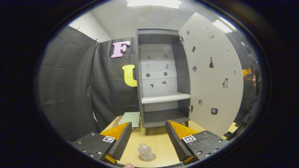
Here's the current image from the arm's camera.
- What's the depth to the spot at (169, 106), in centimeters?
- Around 74.6 centimeters.
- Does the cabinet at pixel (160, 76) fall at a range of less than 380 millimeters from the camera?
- Nope.
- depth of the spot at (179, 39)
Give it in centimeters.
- Around 52.5 centimeters.
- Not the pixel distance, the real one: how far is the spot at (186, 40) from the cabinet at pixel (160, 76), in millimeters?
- Around 480 millimeters.
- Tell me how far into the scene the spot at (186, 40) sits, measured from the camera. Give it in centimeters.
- Around 41.5 centimeters.
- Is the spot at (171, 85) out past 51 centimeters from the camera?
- Yep.
